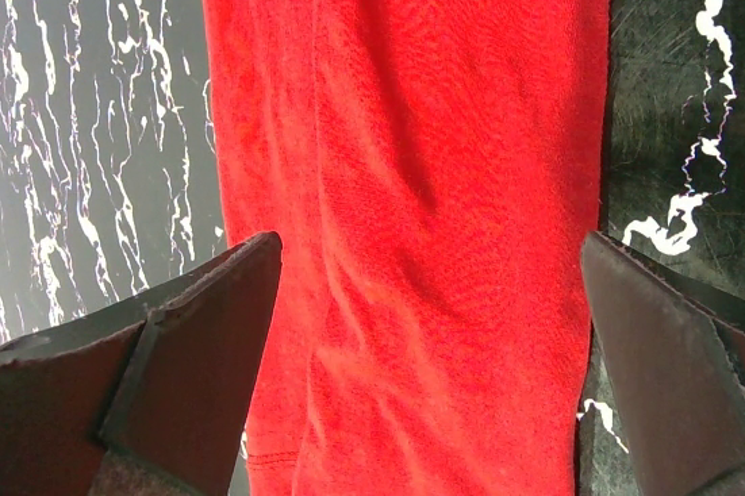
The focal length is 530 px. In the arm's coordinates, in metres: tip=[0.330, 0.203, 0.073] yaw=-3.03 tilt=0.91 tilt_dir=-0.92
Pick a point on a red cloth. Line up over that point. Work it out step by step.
Red cloth: at (407, 2)
Spot straight below the gripper: (513, 214)
Gap right in the image ≈ -0.041 m
Gap up in the image ≈ 0.079 m
Image right, in the arm's axes = (cos(yaw), sin(yaw)) = (cos(-3.03), sin(-3.03)) = (-0.994, -0.111)
Image up, in the arm's axes = (-sin(yaw), cos(yaw)) = (0.111, -0.994)
Move = gap right · image right + gap up · image up = -0.041 · (-0.994, -0.111) + 0.079 · (0.111, -0.994) = (0.050, -0.074) m
New position = tip + move = (0.330, 0.203) + (0.050, -0.074) = (0.380, 0.129) m
Distance to move = √(0.050² + (-0.074)²) = 0.089 m
Already lined up (within 0.02 m)? 0.089 ≥ 0.02, so no
